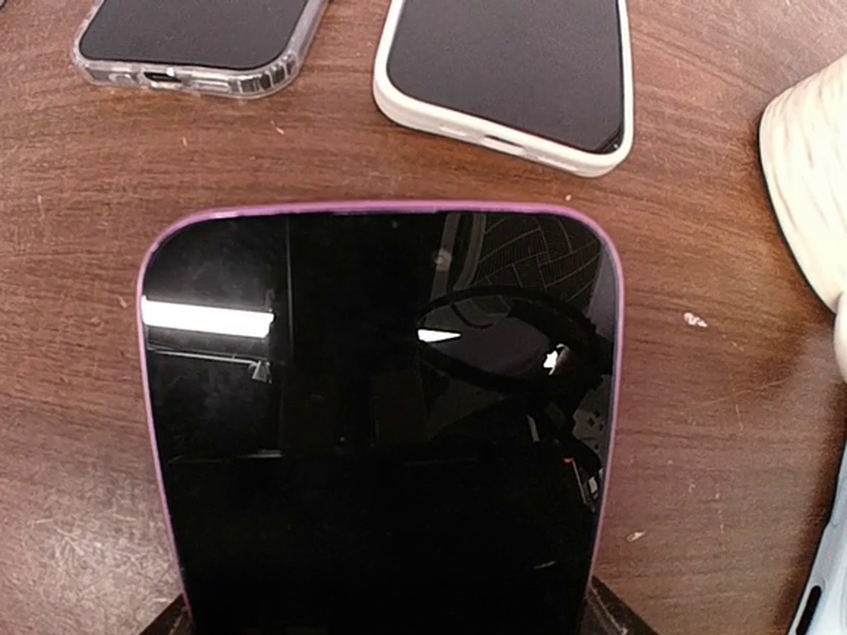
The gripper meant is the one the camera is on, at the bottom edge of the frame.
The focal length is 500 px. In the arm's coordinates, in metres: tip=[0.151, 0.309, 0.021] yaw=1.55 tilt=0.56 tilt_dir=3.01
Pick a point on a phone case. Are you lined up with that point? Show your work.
Phone case: at (269, 79)
Where the gripper would land: (394, 613)
Offset right in the picture ≈ -0.031 m
Offset up in the picture ≈ 0.130 m
Picture right, in the arm's axes = (cos(yaw), sin(yaw)) = (cos(1.55), sin(1.55)) = (0.021, 1.000)
Picture up, in the arm's axes = (-sin(yaw), cos(yaw)) = (-1.000, 0.021)
Move = offset right * picture right + offset up * picture up = -0.031 * (0.021, 1.000) + 0.130 * (-1.000, 0.021) = (-0.131, -0.028) m
New position = tip + move = (0.151, 0.309) + (-0.131, -0.028) = (0.020, 0.281) m
Length of the move = sqrt((-0.131)^2 + (-0.028)^2) = 0.134 m
Lined up (within 0.02 m)? 0.134 >= 0.02, so no
